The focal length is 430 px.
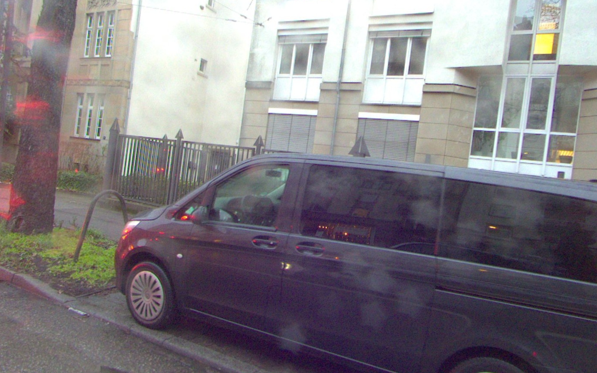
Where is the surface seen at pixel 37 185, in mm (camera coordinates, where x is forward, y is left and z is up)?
(6735, 4043, 16)

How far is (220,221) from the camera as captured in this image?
4.01 metres

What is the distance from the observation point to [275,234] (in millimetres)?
3570

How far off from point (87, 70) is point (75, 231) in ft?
56.4

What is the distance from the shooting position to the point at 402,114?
14163 millimetres

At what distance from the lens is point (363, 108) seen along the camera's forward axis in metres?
14.8

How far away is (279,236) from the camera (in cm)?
353

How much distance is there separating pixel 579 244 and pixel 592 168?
11.2 metres

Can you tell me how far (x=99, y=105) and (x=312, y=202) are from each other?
2137 cm

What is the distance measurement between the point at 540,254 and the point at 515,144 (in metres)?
13.0

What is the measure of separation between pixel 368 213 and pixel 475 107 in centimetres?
1184

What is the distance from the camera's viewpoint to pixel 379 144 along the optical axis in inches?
573

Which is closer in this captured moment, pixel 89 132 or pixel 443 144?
pixel 443 144

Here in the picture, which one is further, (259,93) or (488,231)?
(259,93)

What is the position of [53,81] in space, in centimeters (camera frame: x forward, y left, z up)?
(685, 386, 160)

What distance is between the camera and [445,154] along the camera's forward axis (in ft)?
44.1

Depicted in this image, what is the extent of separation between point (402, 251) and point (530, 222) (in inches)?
33.0

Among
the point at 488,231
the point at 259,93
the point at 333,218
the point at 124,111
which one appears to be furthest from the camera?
the point at 124,111

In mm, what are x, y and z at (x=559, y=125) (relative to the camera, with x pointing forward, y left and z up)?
(15534, -9625, 2168)

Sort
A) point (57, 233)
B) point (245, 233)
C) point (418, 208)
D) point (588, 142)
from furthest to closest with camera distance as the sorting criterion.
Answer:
point (588, 142) > point (57, 233) > point (245, 233) > point (418, 208)

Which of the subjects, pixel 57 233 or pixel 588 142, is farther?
pixel 588 142

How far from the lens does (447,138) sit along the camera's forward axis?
13417mm

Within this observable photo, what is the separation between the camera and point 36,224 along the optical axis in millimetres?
6746
